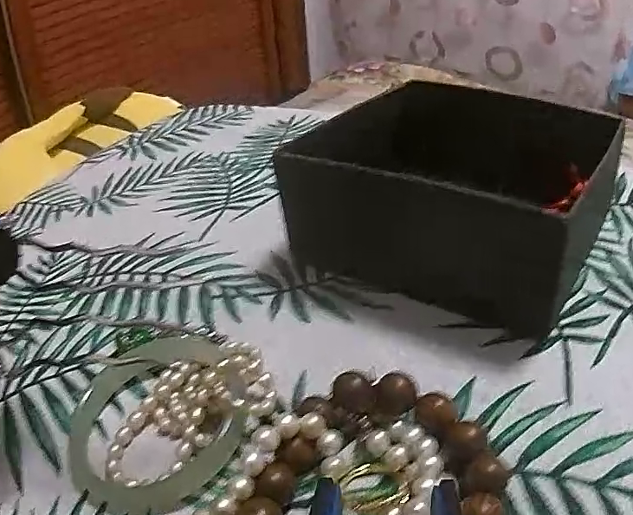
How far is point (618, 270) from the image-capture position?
8.91 inches

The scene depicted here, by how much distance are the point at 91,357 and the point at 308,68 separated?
2.36 meters

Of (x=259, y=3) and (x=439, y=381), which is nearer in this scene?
(x=439, y=381)

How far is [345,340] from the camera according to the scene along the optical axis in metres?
0.21

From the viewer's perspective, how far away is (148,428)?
186 millimetres

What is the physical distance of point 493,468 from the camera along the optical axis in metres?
0.14

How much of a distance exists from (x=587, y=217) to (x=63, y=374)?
0.758 ft

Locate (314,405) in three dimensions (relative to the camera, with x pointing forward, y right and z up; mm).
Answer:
(164, -1, -46)

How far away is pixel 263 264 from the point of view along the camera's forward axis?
0.26m

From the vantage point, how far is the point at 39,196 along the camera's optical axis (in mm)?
405

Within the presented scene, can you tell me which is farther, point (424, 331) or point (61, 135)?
point (61, 135)

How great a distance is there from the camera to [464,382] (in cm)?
18.3

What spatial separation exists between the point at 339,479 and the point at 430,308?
0.299ft

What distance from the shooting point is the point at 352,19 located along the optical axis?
2.23 metres

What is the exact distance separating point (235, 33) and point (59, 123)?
70.0cm

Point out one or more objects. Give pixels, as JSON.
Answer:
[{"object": "smooth pale-green jade bangle", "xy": [103, 467]}]

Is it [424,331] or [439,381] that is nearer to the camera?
[439,381]

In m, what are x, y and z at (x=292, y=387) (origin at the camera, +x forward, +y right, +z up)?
(0.193, -0.009, -0.047)
